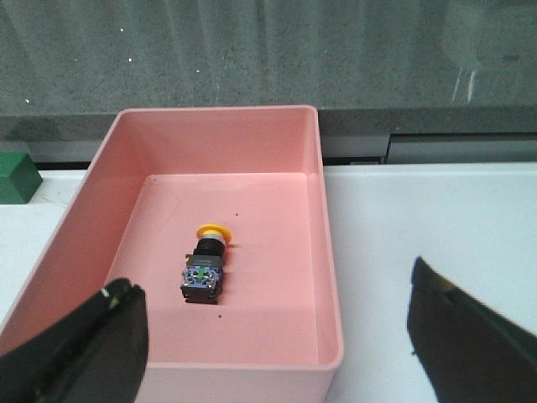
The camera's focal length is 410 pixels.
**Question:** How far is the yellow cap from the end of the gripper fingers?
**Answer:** About 333 mm straight-line.

